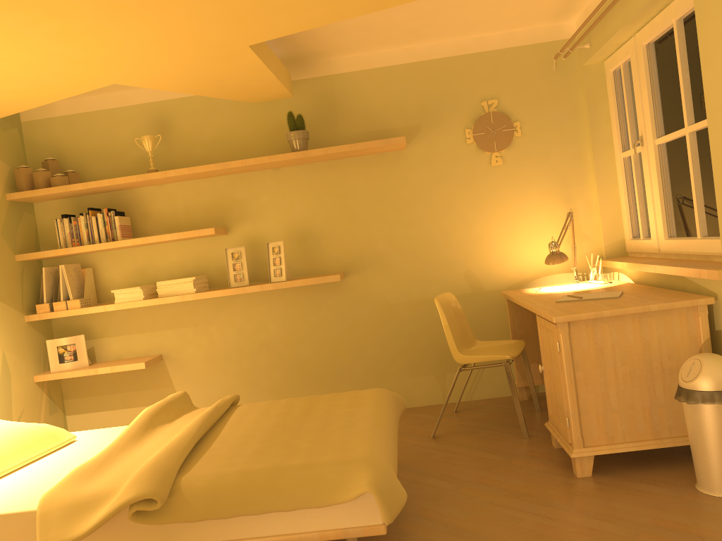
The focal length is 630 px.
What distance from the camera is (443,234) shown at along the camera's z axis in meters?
4.19

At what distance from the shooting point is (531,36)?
410 centimetres

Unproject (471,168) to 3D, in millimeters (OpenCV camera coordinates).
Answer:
(734, -682, 4158)

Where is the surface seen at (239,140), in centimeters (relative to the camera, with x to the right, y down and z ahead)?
(-83, -88, 425)

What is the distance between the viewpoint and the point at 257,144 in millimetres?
4237

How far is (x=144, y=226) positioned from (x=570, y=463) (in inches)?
121

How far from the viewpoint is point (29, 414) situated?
13.1 feet

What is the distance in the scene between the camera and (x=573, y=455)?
8.91 feet

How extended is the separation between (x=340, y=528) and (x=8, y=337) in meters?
2.82

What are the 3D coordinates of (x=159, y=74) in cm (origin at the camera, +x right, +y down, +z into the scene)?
(-104, -102, 323)

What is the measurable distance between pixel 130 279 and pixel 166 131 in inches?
41.3

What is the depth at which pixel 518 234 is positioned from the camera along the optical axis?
4.16 metres

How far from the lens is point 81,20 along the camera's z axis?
8.04 ft

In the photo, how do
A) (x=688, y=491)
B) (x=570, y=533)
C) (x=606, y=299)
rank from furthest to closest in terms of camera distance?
(x=606, y=299)
(x=688, y=491)
(x=570, y=533)

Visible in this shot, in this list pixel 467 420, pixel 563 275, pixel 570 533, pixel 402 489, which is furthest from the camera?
pixel 563 275

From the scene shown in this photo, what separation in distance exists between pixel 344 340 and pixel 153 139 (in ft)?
6.05

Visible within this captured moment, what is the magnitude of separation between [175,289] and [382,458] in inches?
93.7

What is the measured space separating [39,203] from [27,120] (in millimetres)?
574

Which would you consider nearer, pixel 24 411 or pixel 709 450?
pixel 709 450

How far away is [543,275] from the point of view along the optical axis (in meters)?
4.17

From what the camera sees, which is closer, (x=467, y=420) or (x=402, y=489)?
(x=402, y=489)

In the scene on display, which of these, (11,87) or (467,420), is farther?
(467,420)

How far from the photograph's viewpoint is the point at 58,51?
273 centimetres
